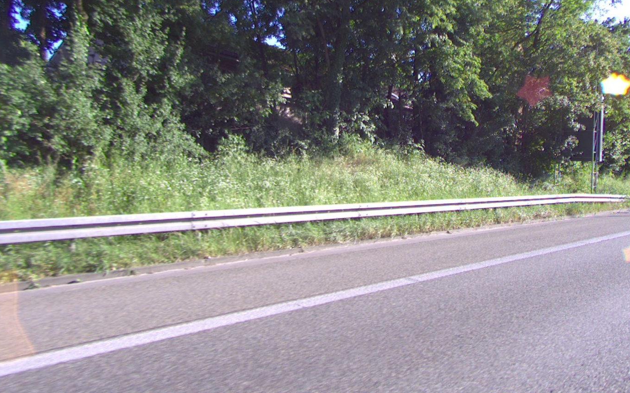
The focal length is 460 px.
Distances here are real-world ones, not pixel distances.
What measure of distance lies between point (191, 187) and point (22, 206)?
10.3 feet

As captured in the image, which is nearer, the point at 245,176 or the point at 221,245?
the point at 221,245

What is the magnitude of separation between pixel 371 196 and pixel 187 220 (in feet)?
19.8

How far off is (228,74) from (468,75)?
8.92 m

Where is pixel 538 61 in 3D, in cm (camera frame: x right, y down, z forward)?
(1150, -667, 2290)

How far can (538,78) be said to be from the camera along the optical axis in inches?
882

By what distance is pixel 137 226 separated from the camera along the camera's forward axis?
7.47 metres

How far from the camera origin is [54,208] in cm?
854

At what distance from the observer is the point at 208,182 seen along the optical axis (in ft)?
35.9

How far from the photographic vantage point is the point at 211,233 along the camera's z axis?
328 inches

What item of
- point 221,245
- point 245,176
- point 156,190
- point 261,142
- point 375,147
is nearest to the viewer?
point 221,245

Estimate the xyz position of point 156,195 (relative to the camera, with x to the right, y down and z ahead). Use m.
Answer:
(-3.41, -0.03, 9.98)

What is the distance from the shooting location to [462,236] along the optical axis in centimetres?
1140

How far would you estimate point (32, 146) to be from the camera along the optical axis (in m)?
10.6

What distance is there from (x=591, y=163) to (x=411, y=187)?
17009 millimetres

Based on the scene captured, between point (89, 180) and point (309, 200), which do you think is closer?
point (89, 180)

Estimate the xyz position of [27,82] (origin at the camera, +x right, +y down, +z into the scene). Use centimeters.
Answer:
(-598, -230, 959)

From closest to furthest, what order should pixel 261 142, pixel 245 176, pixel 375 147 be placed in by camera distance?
pixel 245 176
pixel 261 142
pixel 375 147

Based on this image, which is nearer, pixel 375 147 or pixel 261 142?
pixel 261 142

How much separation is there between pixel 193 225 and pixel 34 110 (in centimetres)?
575

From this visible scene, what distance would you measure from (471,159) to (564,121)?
5558mm

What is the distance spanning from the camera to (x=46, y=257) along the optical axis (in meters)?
6.63

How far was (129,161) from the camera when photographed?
11167 mm
